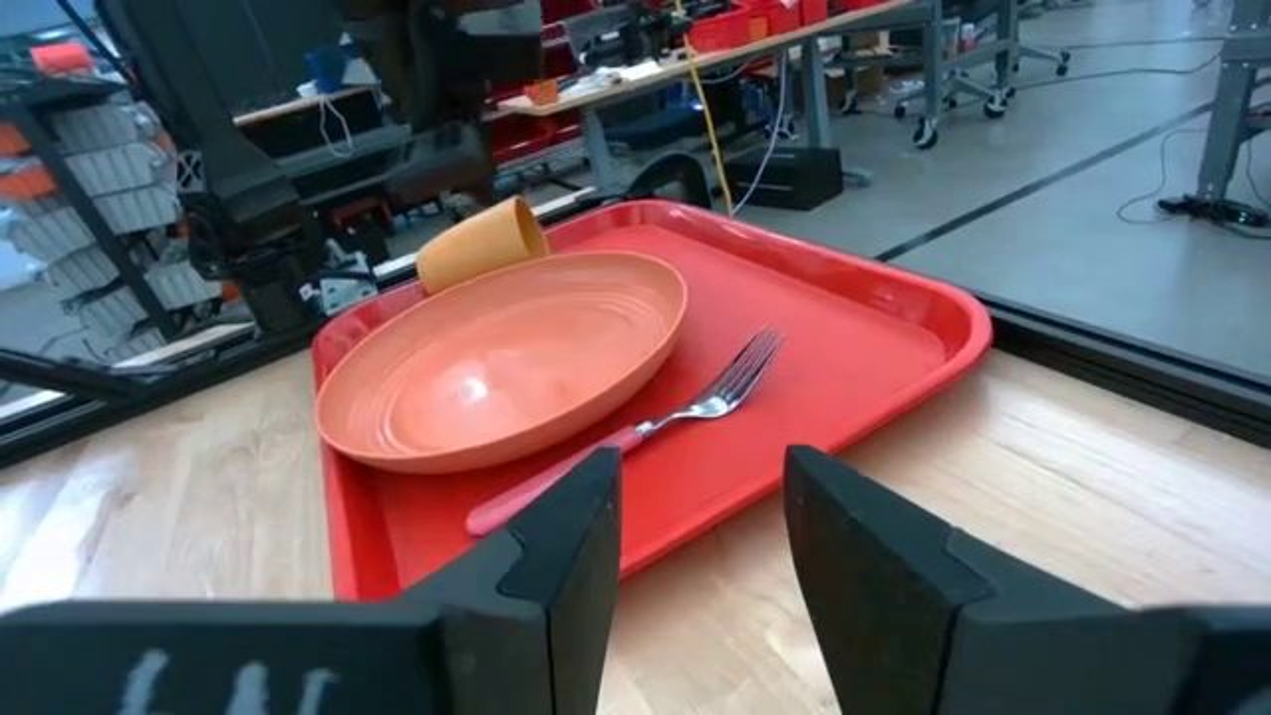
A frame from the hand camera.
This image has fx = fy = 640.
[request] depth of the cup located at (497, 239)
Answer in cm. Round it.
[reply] 54 centimeters
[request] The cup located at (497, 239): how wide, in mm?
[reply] 48 millimeters
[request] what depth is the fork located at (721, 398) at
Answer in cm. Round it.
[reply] 35 centimeters
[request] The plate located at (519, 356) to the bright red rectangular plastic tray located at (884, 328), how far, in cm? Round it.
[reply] 24 centimeters
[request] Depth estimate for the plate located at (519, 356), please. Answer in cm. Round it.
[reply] 46 centimeters
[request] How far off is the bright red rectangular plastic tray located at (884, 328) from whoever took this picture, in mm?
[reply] 380 millimeters
